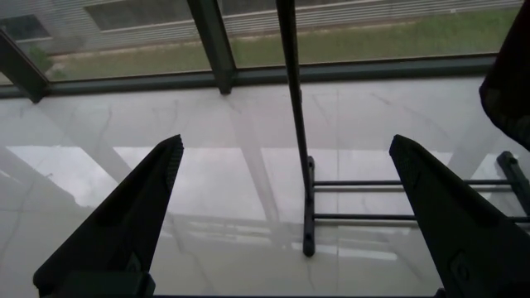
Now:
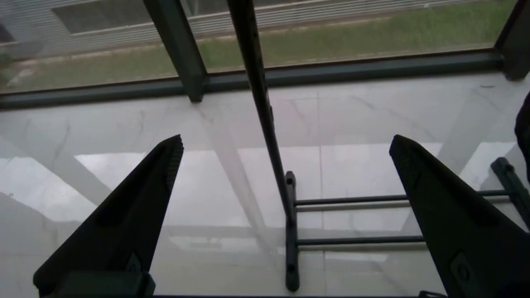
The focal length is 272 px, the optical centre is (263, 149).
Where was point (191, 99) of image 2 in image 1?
[221, 91]
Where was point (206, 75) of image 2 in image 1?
[235, 70]
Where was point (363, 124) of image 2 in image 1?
[378, 118]
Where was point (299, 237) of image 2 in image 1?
[316, 212]
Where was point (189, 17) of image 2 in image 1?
[222, 18]
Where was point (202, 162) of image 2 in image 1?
[231, 146]
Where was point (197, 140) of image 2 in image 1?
[226, 127]
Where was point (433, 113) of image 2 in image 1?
[445, 111]
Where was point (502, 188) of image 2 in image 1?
[505, 178]
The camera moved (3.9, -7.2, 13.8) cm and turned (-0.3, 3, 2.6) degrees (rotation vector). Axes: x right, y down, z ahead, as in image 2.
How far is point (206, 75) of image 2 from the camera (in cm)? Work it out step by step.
Same point in image 1: (235, 70)
Lens distortion: small
Without the rotation = (235, 70) rotated by (0.3, -3, -2.6) degrees = (217, 70)
Parallax in x = 217 - 206 = 11 px
Pixels from centre = 217 - 263 = -46 px
Depth = (focal length * move right - pixels from centre * move ahead) / parallax = (272 * 3.9 - (-46) * 13.8) / 11 = (1060.8 - (-634.8)) / 11 = 1695.6 / 11 = 154.1 cm
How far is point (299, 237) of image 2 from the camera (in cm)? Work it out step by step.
Same point in image 1: (316, 212)
Lens distortion: small
Without the rotation = (316, 212) rotated by (0.3, -3, -2.6) degrees = (304, 208)
Parallax in y = 208 - 237 = -29 px
Pixels from centre = 208 - 149 = 59 px
Depth = (focal length * move down - pixels from centre * move ahead) / parallax = (272 * (-7.2) - 59 * 13.8) / (-29) = (-1958.4 - 814.2) / (-29) = -2772.6 / (-29) = 95.6 cm
